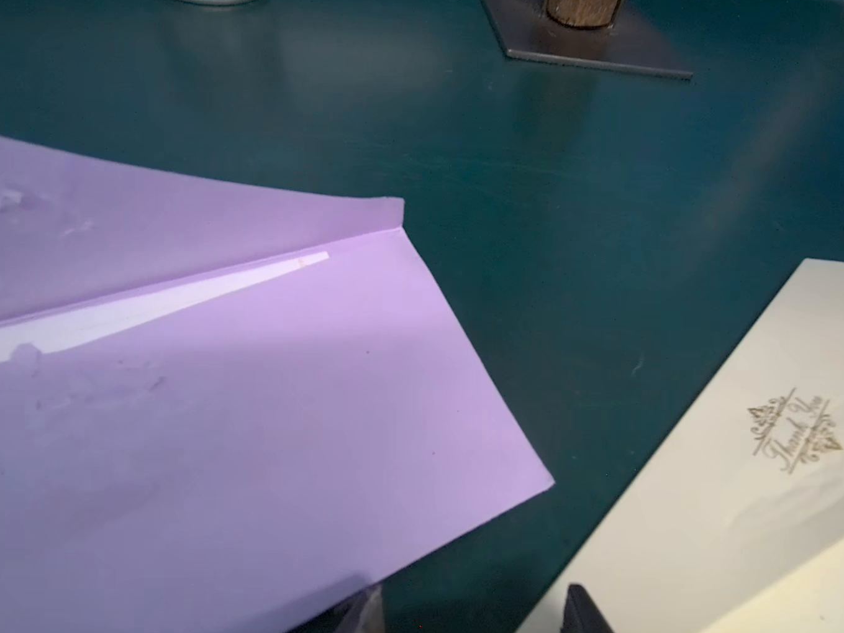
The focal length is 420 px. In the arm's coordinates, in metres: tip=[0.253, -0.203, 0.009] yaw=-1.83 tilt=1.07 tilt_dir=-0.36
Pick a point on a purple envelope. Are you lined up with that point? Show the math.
Purple envelope: at (144, 404)
Going straight down, the gripper lands at: (472, 588)
Gap right in the image ≈ -0.088 m
Gap up in the image ≈ 0.040 m
Image right, in the arm's axes = (cos(yaw), sin(yaw)) = (cos(-1.83), sin(-1.83)) = (-0.256, -0.967)
Image up, in the arm's axes = (-sin(yaw), cos(yaw)) = (0.967, -0.256)
Move = gap right * image right + gap up * image up = -0.088 * (-0.256, -0.967) + 0.040 * (0.967, -0.256) = (0.061, 0.075) m
Goal = tip + move = (0.253, -0.203) + (0.061, 0.075) = (0.314, -0.128) m
Distance to move = sqrt(0.061^2 + 0.075^2) = 0.097 m
Lined up (within 0.02 m)? 0.097 >= 0.02, so no
